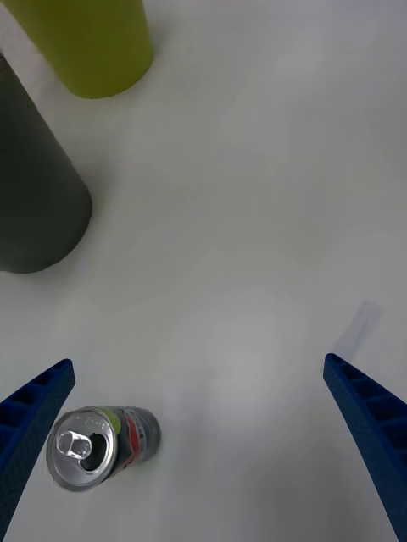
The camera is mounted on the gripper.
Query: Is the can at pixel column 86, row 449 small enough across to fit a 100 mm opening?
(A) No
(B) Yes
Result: B
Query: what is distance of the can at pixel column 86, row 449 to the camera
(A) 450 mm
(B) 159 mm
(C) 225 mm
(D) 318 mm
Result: C
